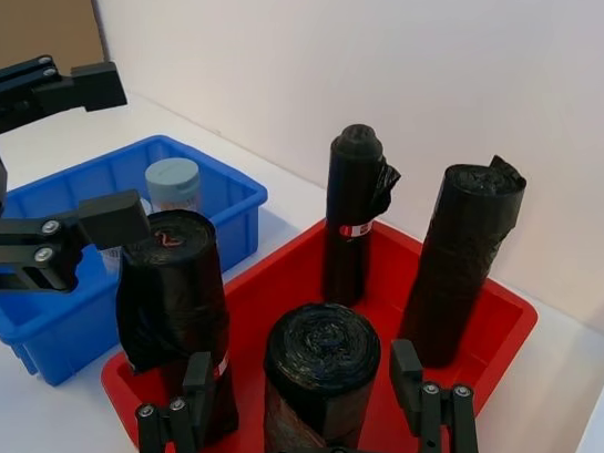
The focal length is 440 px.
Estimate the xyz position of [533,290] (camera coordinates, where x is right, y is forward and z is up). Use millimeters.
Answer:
(219, 416, -61)

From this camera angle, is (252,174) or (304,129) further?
(252,174)

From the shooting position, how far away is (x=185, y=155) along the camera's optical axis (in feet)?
1.537

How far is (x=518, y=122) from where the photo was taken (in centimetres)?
35.7

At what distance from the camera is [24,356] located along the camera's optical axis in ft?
1.004

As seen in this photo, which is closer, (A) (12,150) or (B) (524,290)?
(B) (524,290)

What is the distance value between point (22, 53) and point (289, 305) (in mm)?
618

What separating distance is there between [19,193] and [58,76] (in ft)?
0.859

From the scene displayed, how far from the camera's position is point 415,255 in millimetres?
353

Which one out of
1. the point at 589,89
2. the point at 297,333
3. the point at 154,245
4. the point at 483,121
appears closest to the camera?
the point at 297,333

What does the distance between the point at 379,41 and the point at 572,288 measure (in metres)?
0.283

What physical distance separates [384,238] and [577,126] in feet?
0.551

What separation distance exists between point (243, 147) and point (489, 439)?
464mm

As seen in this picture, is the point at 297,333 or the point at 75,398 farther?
the point at 75,398

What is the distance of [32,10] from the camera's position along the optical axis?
65.3cm

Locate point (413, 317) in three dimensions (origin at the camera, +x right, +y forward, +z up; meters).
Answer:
(0.083, 0.329, -0.068)

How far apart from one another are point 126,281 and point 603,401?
0.343 metres

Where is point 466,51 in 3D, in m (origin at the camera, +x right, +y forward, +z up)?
(0.135, 0.359, 0.145)

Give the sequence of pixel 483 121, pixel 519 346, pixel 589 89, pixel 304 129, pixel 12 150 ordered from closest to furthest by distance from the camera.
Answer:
pixel 519 346 → pixel 589 89 → pixel 483 121 → pixel 304 129 → pixel 12 150

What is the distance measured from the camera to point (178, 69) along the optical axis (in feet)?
2.128

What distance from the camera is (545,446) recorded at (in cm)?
31.0

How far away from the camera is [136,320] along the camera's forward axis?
21.3cm

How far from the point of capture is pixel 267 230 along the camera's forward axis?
482mm
